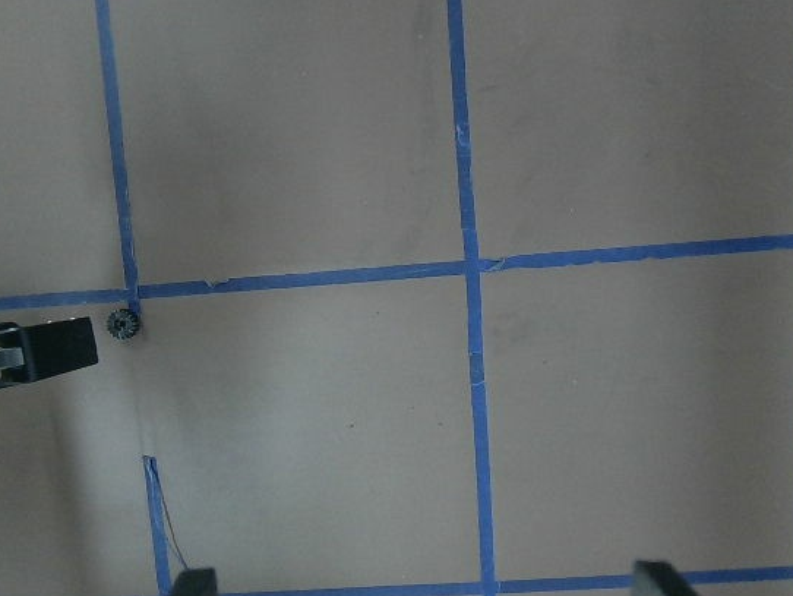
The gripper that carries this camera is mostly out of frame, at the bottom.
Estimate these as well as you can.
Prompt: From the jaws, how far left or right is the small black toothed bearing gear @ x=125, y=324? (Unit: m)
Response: Left: 0.192 metres

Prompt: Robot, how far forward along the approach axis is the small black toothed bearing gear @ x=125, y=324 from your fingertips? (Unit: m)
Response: 0.340 metres

